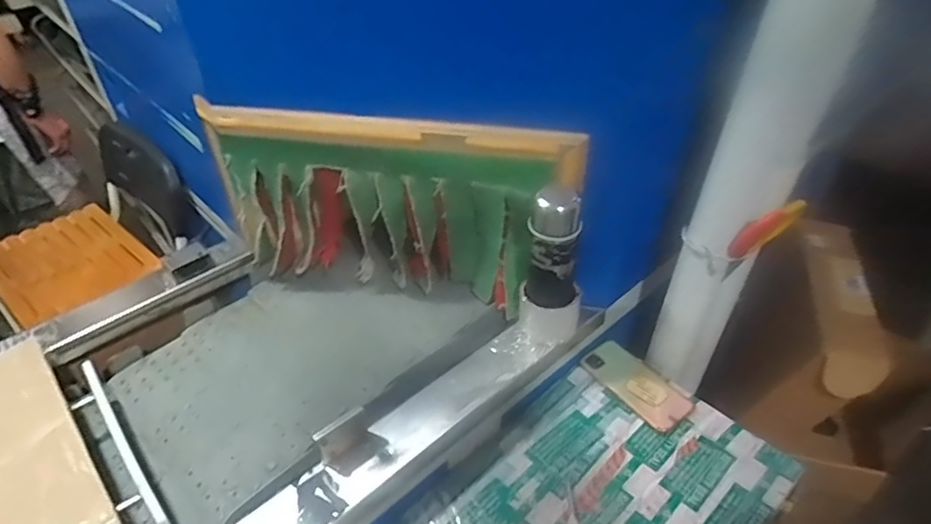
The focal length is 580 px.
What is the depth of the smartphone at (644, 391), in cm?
87.2
